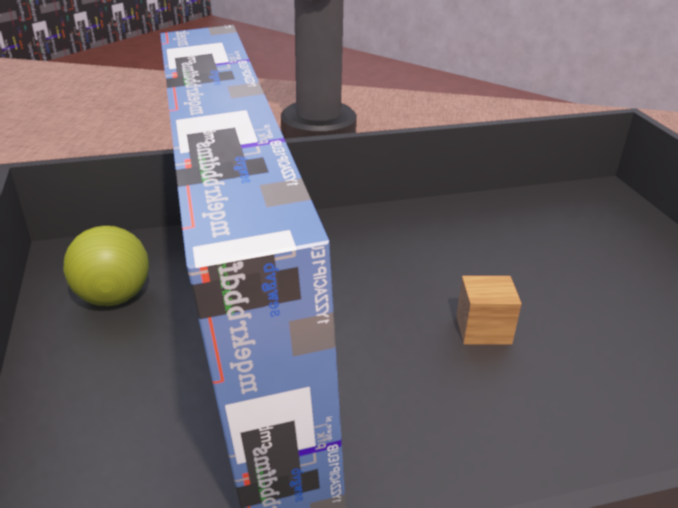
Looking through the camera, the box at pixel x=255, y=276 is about 10 inches away.
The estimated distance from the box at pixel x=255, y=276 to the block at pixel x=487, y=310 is 10 inches.
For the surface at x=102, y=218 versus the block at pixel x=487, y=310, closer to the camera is the block at pixel x=487, y=310.
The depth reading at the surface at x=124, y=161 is 22 inches.
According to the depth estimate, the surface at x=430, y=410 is 17 inches from the camera.
